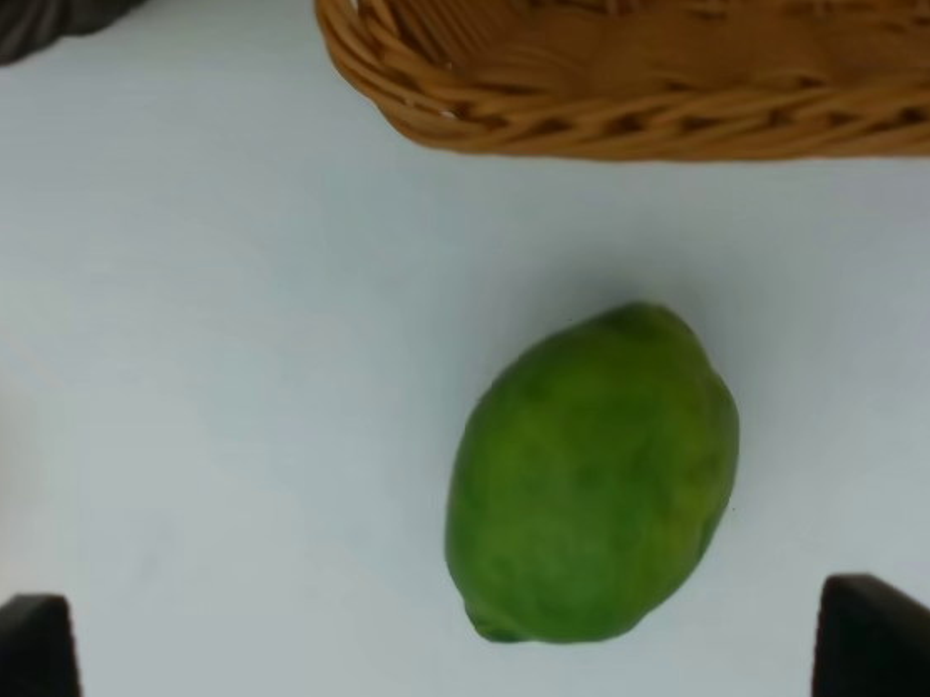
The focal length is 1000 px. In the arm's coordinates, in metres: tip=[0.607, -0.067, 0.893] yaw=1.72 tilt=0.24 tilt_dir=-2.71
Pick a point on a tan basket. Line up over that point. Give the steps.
Tan basket: pixel (602, 66)
Where the gripper would land: (464, 425)
Offset right in the picture ≈ 0.032 m
Offset up in the picture ≈ 0.083 m
Picture right, in the arm's axes = (cos(yaw), sin(yaw)) = (cos(1.72), sin(1.72)) = (-0.149, 0.989)
Picture up, in the arm's axes = (-sin(yaw), cos(yaw)) = (-0.989, -0.149)
Move = offset right × picture right + offset up × picture up = 0.032 × (-0.149, 0.989) + 0.083 × (-0.989, -0.149) = (-0.087, 0.019) m
Goal = tip + move = (0.607, -0.067) + (-0.087, 0.019) = (0.520, -0.048) m
Distance to move = √((-0.087)² + 0.019²) = 0.089 m
Lined up already (within 0.02 m)? 0.089 ≥ 0.02, so no
